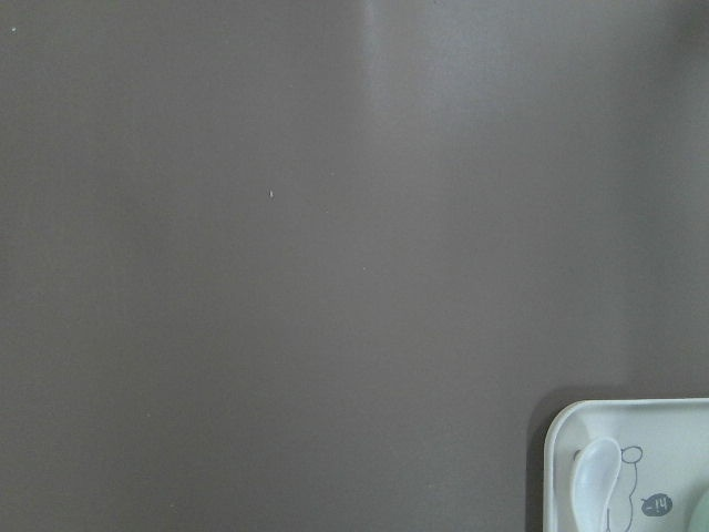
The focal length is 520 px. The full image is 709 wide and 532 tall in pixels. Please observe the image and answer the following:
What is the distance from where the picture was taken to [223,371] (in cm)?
29.6

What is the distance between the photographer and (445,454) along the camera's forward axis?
0.331 metres

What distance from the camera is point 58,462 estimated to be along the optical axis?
0.885 ft

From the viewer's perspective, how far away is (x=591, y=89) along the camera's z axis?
38.0 cm

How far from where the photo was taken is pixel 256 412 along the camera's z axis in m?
0.300

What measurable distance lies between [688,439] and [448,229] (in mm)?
248

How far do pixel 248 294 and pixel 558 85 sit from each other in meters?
0.265

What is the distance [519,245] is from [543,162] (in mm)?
63

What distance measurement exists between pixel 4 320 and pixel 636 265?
409 mm

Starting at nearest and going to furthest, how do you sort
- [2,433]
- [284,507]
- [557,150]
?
1. [2,433]
2. [284,507]
3. [557,150]

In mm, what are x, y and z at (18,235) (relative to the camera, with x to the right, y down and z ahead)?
(-177, -18, 270)

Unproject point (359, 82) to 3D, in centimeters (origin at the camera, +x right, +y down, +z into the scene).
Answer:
(0.3, -11.9, 32.9)

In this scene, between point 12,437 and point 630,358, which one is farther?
point 630,358

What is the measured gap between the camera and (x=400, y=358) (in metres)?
0.326

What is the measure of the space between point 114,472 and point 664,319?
0.385 meters

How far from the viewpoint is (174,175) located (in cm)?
29.4

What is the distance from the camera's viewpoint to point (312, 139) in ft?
1.044

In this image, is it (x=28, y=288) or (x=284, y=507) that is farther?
(x=284, y=507)

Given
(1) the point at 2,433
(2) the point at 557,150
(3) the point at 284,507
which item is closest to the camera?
(1) the point at 2,433

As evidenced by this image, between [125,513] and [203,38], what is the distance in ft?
0.890

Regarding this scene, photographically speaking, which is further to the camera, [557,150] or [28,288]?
[557,150]

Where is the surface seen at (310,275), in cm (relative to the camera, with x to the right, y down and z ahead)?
(-2.7, 0.4, 31.3)

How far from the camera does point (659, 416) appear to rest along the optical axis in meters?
0.379
